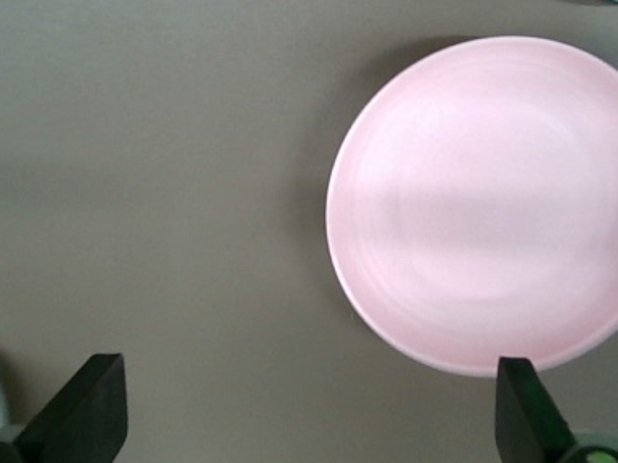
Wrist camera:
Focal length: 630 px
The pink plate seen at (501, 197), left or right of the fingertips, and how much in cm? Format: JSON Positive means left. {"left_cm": -10.1}
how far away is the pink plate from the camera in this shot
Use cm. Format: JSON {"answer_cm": 37.8}
